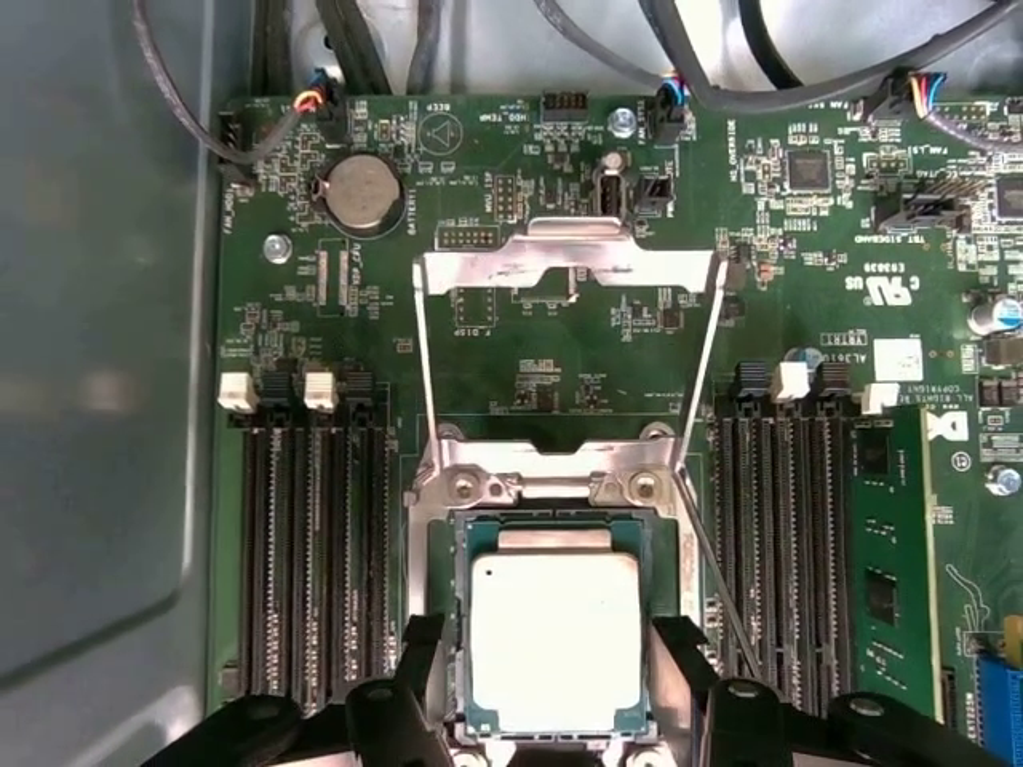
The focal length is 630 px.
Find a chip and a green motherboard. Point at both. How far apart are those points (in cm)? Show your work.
Chip: at (808, 166), depth ≈ 17.4 cm
Green motherboard: at (868, 235), depth ≈ 17.3 cm
Offset across the image ≈ 2.5 cm
Depth offset = 17.4 − 17.3 = 0.1 cm
Total distance = √(offset across the image² + depth offset²) = √(2.5² + 0.1²) = 2.5 cm
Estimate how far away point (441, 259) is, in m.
0.121
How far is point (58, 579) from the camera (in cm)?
11.3
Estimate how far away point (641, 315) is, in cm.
17.1
